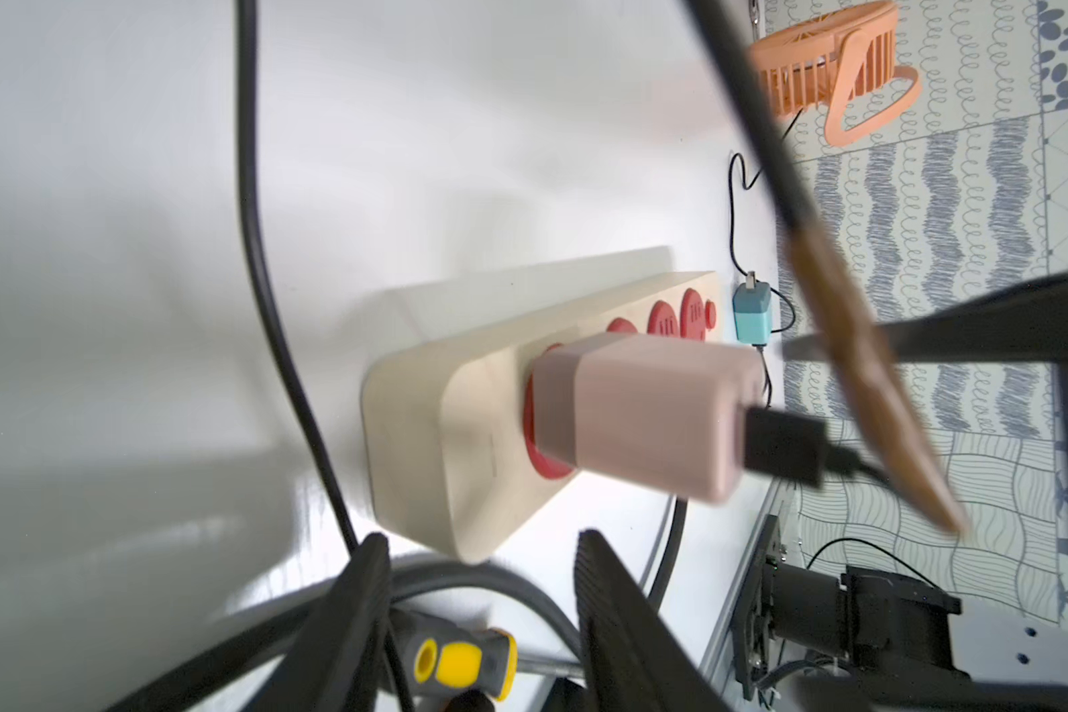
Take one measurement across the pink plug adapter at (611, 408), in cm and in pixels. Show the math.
True size: about 4.4 cm
Edge pixels: (533, 398), (743, 426)
Apparent size = sqrt((743 - 533)^2 + (426 - 398)^2) = 212 px
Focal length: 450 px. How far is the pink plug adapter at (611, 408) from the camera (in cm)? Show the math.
Depth = focal length * true size / apparent size = 450 * 4.4 / 212 = 9.3 cm
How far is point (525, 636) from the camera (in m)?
0.162
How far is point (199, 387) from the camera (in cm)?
8.4
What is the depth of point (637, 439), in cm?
9.5
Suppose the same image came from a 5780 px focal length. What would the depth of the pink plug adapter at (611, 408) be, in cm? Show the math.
Depth = focal length * true size / apparent size = 5780 * 4.4 / 212 = 120.0 cm
